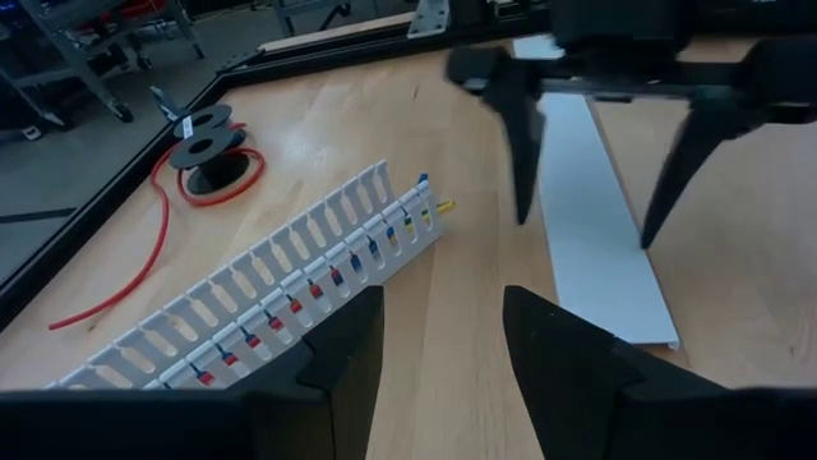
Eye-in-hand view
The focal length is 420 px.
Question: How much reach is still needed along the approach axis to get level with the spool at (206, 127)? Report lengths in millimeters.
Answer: 347

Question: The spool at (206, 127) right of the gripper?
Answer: No.

